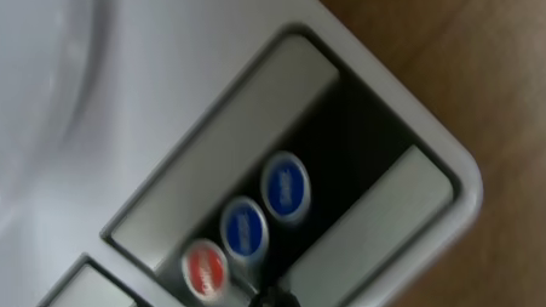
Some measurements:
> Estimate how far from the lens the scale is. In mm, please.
89 mm
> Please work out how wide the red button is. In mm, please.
14 mm
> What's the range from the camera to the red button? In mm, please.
96 mm
